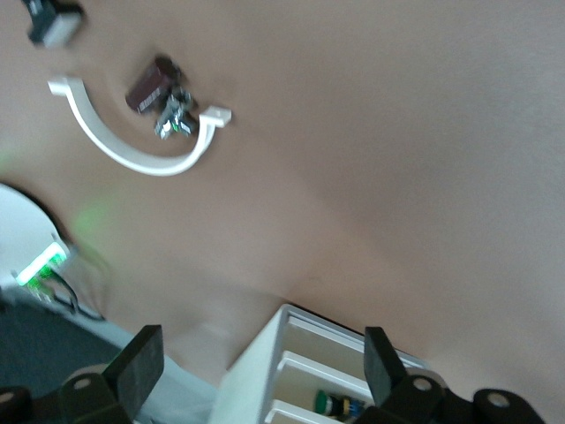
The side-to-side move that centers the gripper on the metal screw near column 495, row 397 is 70 mm to the right.
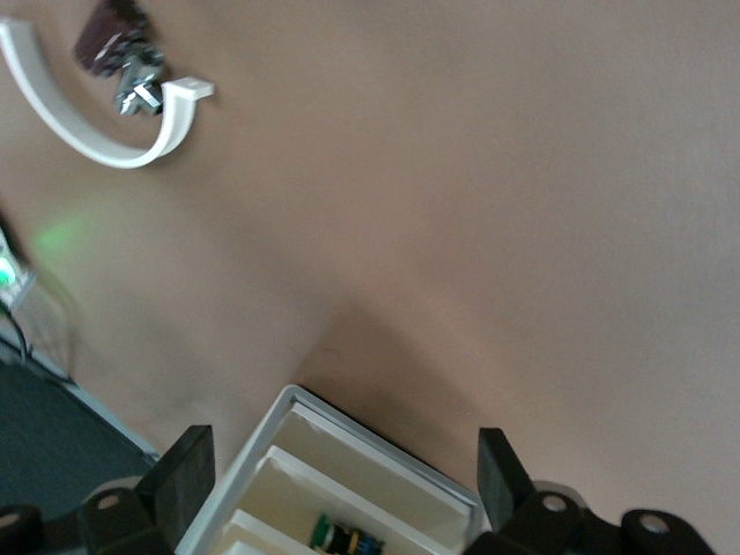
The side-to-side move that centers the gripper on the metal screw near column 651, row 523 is 70 mm to the right.
